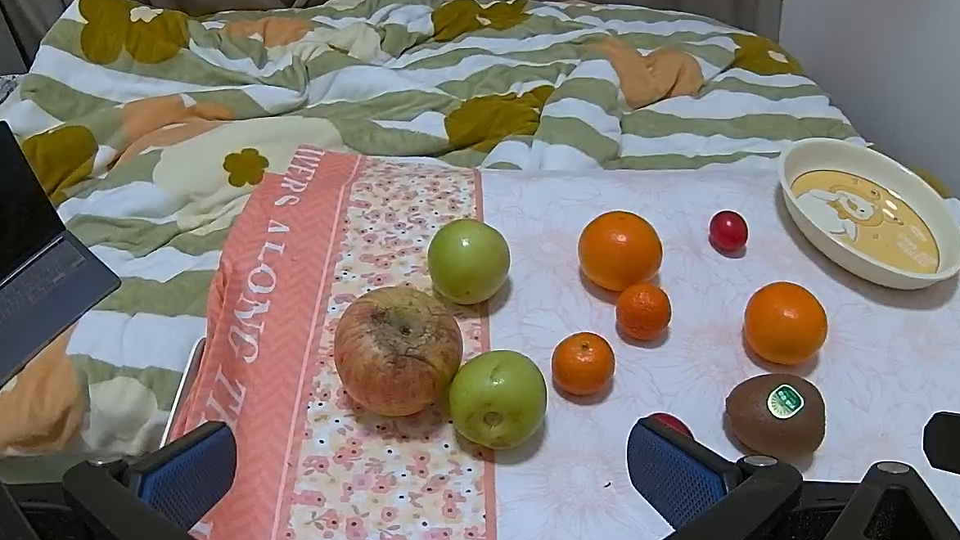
**10 centimetres of clearance, enough for the green apple @ (x=498, y=390)? Reply YES or NO.**
YES

**Using depth, how far is the plate @ (x=862, y=209) from the green apple @ (x=498, y=390)? Round it. Write numbers in words.**
Forty-two centimetres

